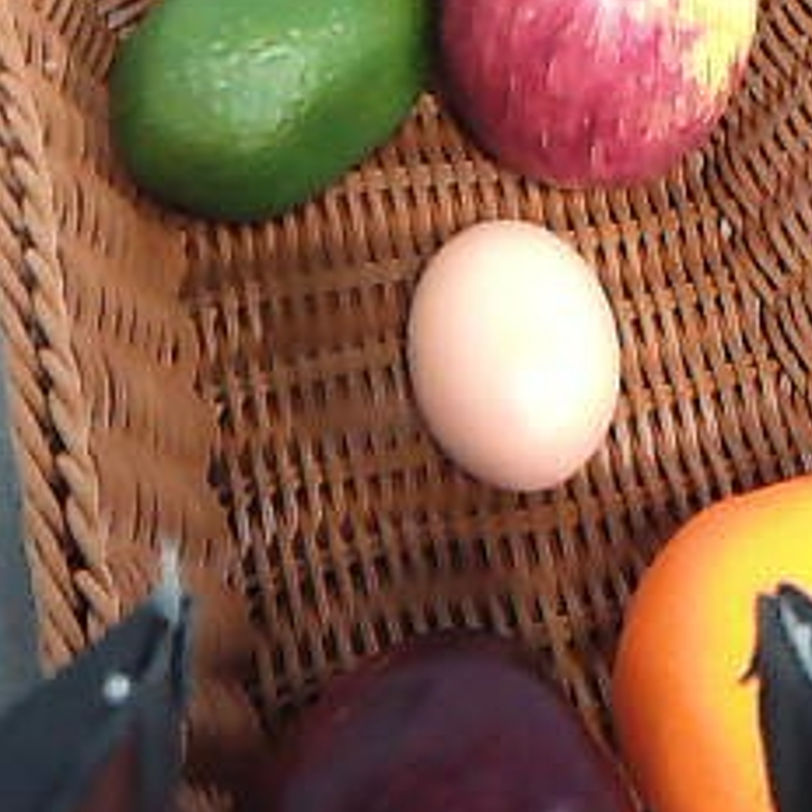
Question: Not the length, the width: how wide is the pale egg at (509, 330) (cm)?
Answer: Somewhere near 4.2 centimetres.

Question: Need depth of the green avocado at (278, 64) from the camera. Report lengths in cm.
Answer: 33.0 centimetres from the camera.

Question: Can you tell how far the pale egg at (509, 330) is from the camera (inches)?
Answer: Approximately 12.5 inches.

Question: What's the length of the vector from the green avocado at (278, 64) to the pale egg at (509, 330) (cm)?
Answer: I get 7.4 centimetres.

